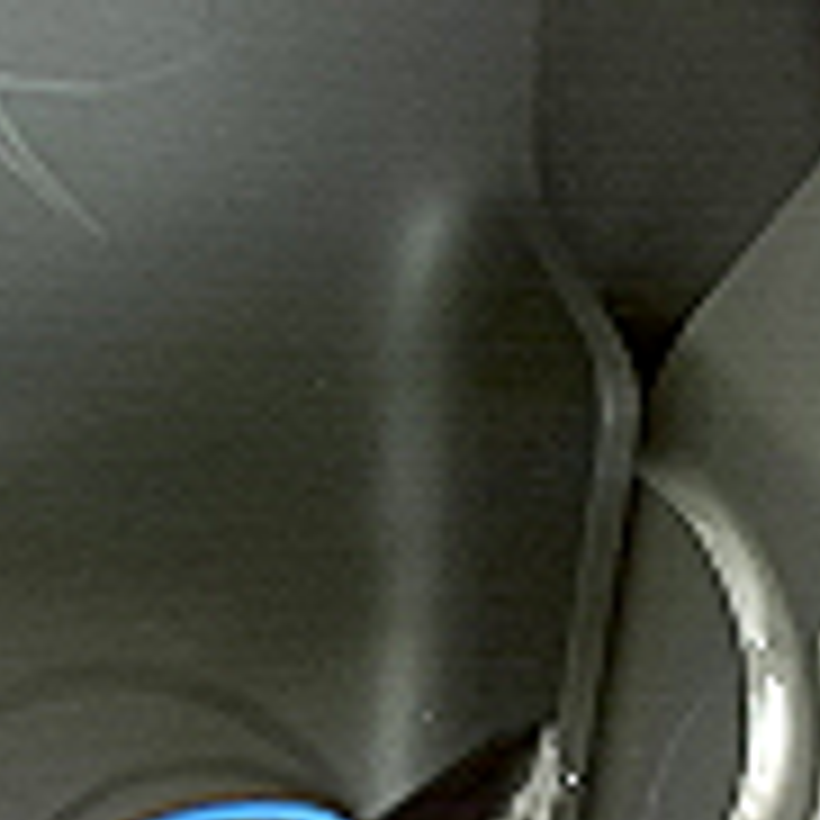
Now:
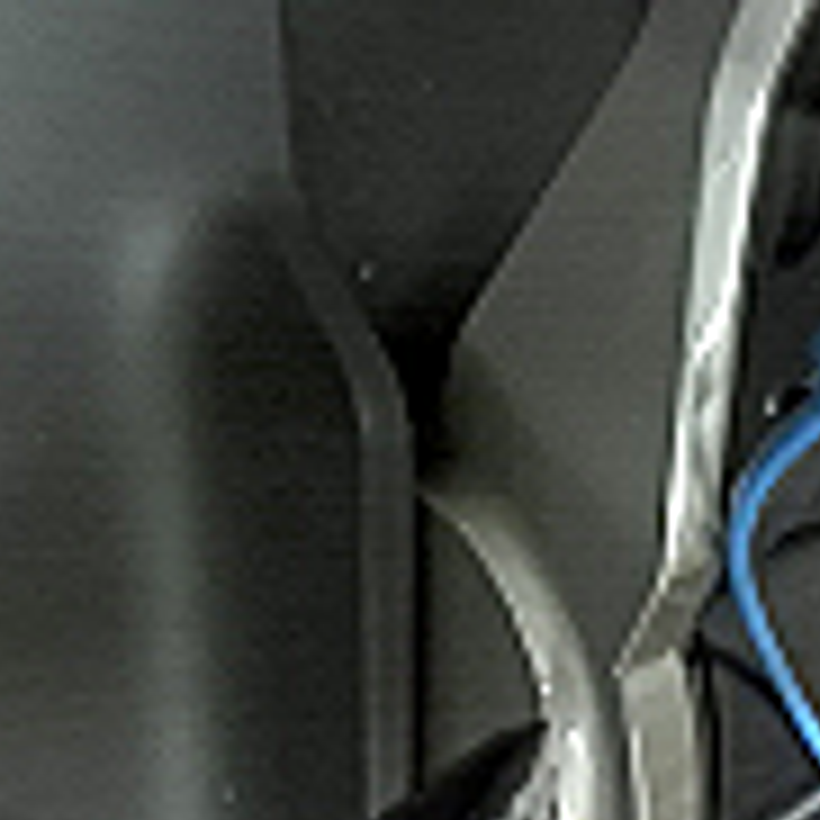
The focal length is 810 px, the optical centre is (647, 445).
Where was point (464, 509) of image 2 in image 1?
[679, 487]
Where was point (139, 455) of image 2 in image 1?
[394, 408]
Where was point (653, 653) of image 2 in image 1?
out of view
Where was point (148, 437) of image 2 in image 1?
[403, 393]
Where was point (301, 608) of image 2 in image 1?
[521, 558]
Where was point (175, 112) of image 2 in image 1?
[451, 109]
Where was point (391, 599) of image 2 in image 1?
[605, 558]
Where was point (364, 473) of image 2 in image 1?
[599, 443]
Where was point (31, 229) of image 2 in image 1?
[335, 204]
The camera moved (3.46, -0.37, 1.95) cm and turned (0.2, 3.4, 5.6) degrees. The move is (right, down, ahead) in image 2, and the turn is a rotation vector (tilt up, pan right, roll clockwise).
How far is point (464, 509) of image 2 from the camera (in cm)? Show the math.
Match in image 1: (679, 487)
Lens distortion: small
Corrected for the turn = (679, 487) rotated by (-0.2, -3.4, -5.6) degrees = (635, 489)
Parallax in x = 635 - 464 = 171 px
Pixels from centre = 635 - 647 = -12 px
Depth = (focal length * move right - pixels from centre * move ahead) / parallax = (810 * 3.46 - (-12) * 1.95) / 171 = (2802.6 - (-23.4)) / 171 = 2826 / 171 = 16.5 cm
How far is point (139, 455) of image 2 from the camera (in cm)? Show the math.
Match in image 1: (394, 408)
Lens distortion: small
Corrected for the turn = (394, 408) rotated by (-0.2, -3.4, -5.6) degrees = (338, 438)
Parallax in x = 338 - 139 = 199 px
Pixels from centre = 338 - 647 = -309 px
Depth = (focal length * move right - pixels from centre * move ahead) / parallax = (810 * 3.46 - (-309) * 1.95) / 199 = (2802.6 - (-602.55)) / 199 = 3405.15 / 199 = 17.1 cm
